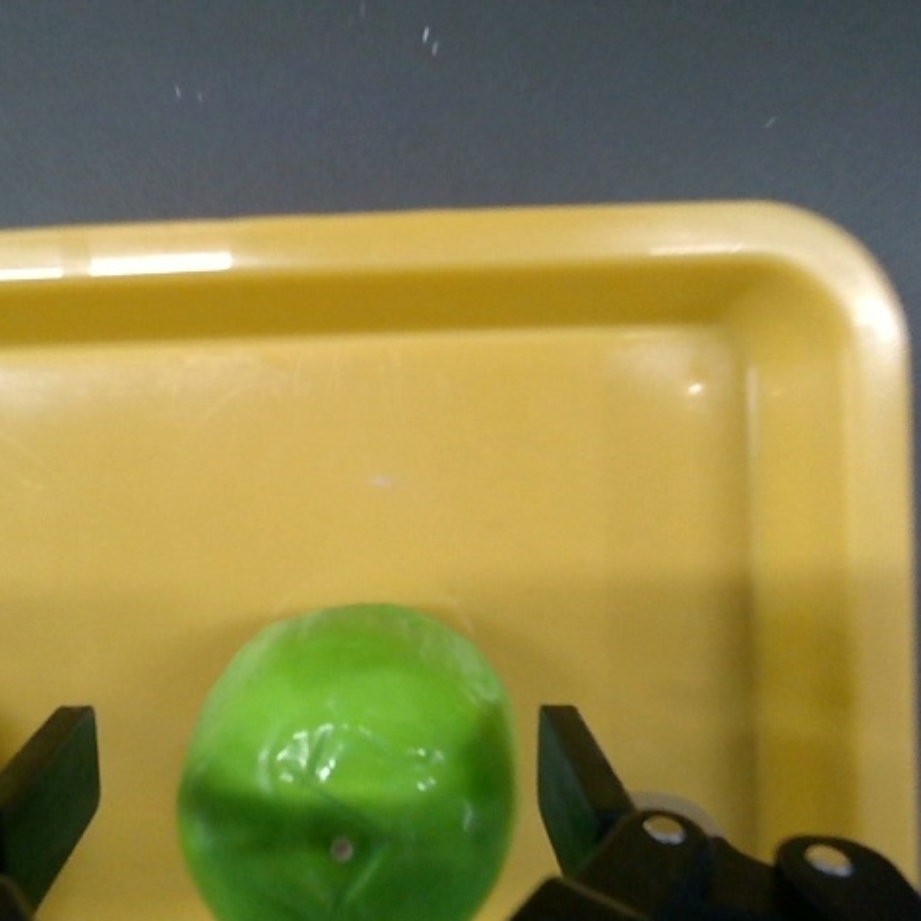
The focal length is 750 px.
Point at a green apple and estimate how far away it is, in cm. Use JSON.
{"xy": [348, 766], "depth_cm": 14.0}
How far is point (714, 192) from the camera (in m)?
0.202
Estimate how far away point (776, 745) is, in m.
0.196
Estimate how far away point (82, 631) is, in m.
0.204
